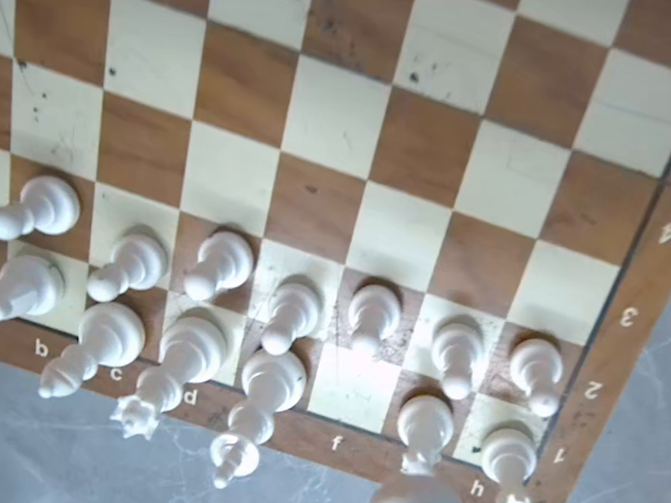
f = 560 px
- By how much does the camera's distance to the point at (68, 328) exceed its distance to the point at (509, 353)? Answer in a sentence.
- The point at (68, 328) is more remote from the camera than the point at (509, 353) by 30 mm.
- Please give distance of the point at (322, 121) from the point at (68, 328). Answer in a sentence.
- The Euclidean distance from the point at (322, 121) to the point at (68, 328) measures 108 mm.
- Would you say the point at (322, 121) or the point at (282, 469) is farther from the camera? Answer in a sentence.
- Given the point at (322, 121) and the point at (282, 469), the farther one from the lens is the point at (282, 469).
